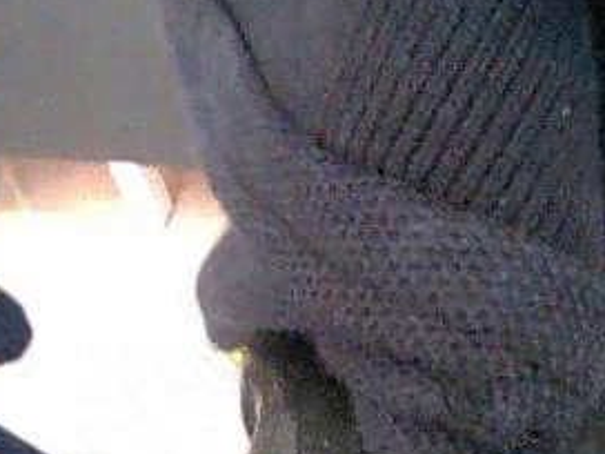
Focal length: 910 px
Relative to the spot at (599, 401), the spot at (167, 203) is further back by 1093 mm.
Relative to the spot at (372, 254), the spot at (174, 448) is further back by 891 mm.
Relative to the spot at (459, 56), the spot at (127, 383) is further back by 961 mm.
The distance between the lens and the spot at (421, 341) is 61 mm.
